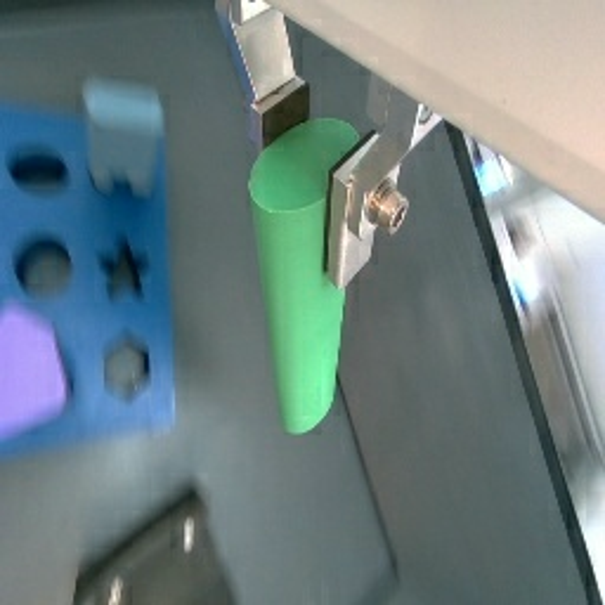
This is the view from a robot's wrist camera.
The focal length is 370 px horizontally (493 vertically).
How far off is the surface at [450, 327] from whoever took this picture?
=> 17.5 inches
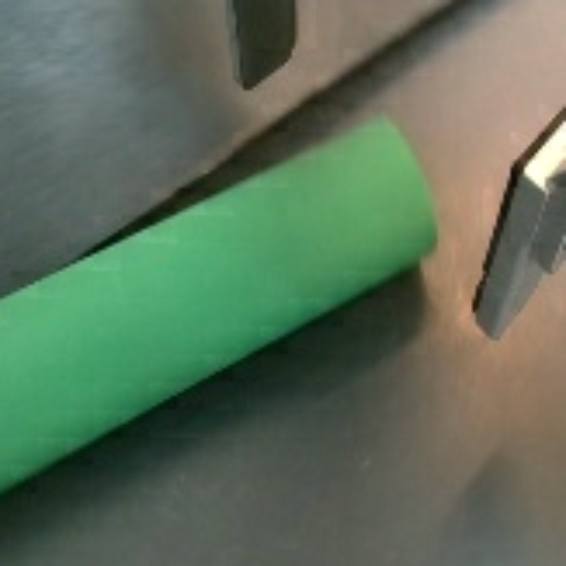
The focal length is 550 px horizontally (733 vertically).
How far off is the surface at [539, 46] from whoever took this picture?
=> 8.9 inches
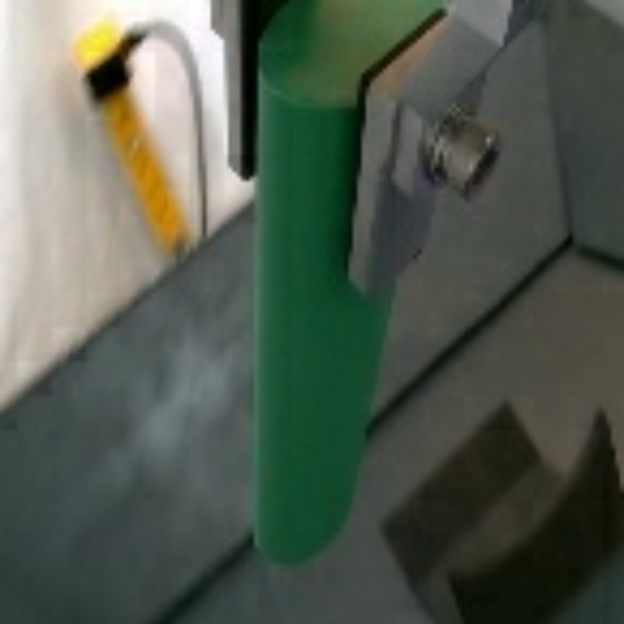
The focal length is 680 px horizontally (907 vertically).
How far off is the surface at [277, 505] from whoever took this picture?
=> 8.1 inches
